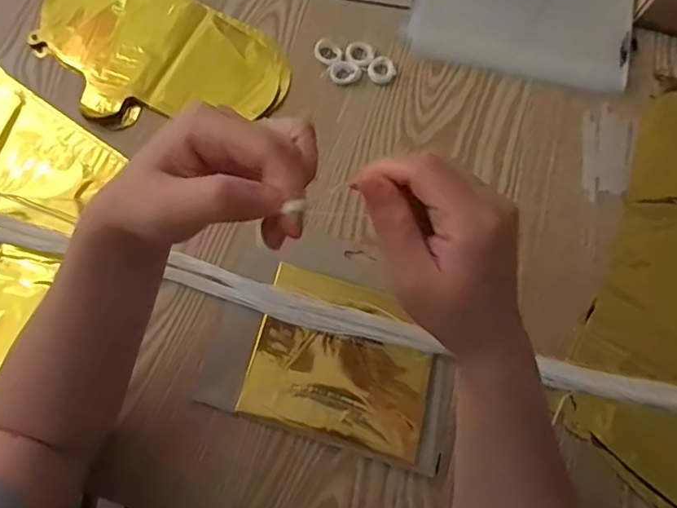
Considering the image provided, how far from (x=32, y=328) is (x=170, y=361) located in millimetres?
136

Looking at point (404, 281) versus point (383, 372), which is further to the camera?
point (383, 372)

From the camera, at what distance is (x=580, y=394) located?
0.459 m

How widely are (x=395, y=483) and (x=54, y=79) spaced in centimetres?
46.6

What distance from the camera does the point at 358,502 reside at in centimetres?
42.7

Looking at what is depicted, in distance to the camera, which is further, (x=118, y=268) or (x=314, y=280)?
(x=314, y=280)

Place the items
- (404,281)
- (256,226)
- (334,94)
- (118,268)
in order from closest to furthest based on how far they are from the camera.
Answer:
(404,281), (118,268), (256,226), (334,94)

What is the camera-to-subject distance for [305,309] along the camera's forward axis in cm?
46.1

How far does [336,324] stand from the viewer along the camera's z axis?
1.513 ft

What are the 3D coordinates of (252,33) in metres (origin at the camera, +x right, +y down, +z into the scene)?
(-0.086, -0.217, 0.539)

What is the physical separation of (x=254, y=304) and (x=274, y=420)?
0.304 ft

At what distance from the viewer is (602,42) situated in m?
0.559

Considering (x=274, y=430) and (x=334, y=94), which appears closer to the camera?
(x=274, y=430)

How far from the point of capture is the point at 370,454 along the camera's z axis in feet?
1.428

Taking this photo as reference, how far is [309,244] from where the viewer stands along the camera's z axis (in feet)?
1.598

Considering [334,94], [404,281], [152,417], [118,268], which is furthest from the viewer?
[334,94]

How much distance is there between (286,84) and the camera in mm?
524

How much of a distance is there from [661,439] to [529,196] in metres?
0.216

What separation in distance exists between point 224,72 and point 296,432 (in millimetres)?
330

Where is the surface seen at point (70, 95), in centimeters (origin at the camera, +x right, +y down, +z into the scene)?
(-25.3, -14.9, 50.4)

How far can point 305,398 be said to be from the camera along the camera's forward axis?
0.446 m

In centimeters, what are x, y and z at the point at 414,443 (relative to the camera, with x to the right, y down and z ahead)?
(5.7, 14.4, 43.7)

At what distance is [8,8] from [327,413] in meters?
0.506
